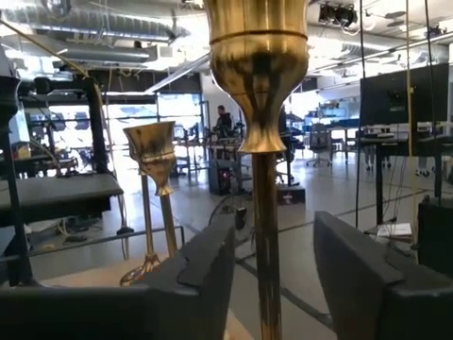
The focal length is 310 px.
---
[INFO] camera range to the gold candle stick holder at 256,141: 74 mm
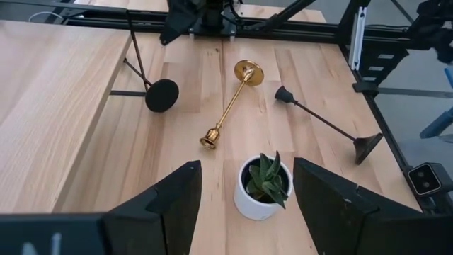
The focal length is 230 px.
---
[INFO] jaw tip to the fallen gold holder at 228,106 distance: 353 mm
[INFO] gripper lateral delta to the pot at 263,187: Right: 36 mm
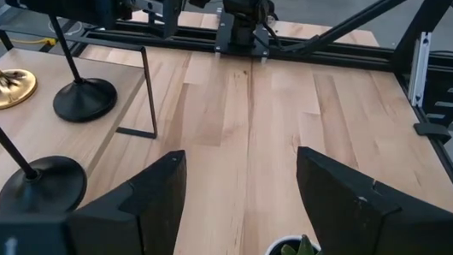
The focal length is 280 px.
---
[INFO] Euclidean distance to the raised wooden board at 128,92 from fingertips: 258 mm
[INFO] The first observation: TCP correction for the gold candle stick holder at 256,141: Left: 8 mm and up: 36 mm
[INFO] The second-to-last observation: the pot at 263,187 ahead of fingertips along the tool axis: 162 mm
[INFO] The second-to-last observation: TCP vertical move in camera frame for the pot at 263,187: Down
